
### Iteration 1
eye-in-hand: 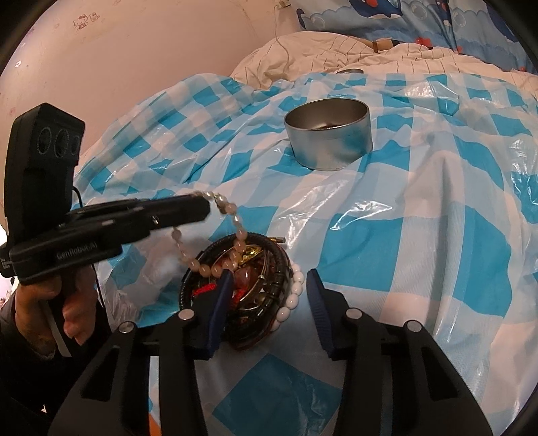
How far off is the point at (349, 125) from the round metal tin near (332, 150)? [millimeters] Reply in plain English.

That's roughly 31 mm.

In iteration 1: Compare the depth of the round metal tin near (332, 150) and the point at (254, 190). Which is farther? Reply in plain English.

The point at (254, 190) lies farther out.


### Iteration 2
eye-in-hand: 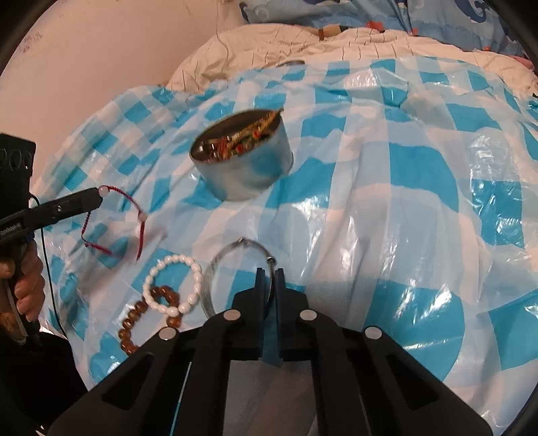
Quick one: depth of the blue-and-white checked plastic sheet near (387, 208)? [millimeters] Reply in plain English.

About 91 mm.

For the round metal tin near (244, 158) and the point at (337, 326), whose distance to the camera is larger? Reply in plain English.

The round metal tin near (244, 158), by depth.

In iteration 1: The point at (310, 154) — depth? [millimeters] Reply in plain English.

204 mm from the camera.


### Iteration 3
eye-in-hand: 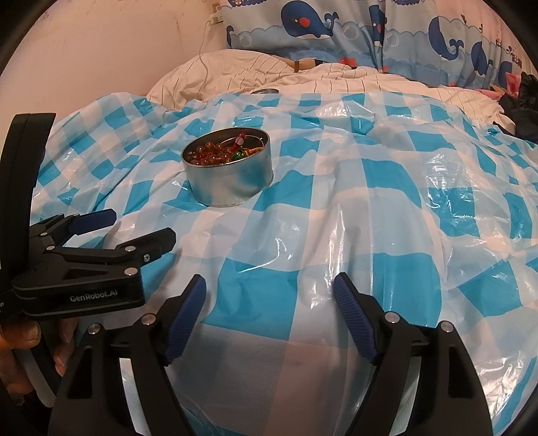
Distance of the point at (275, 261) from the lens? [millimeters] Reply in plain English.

Depth: 140 mm.

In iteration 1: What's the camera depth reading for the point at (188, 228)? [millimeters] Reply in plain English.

It's 221 mm away.

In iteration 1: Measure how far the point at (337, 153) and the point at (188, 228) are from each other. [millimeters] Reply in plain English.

It's about 178 mm.

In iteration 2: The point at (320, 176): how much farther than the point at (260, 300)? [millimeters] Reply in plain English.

Close to 65 mm.

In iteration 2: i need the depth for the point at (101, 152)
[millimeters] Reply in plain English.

The point at (101, 152) sits about 328 mm away.

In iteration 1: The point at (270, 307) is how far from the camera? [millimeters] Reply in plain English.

About 112 mm.

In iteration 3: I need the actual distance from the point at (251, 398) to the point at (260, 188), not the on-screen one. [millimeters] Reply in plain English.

Close to 183 mm.

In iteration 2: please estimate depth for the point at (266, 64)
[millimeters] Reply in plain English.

Roughly 592 mm.

